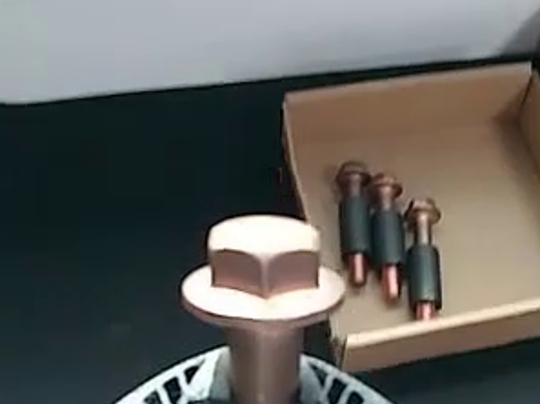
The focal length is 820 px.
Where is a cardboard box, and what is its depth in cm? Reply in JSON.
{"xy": [471, 141], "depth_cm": 49.8}
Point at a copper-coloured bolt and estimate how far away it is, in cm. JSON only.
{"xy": [260, 286], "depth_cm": 11.0}
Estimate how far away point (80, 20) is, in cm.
42.6
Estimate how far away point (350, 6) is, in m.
0.462
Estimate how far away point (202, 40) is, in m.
0.459
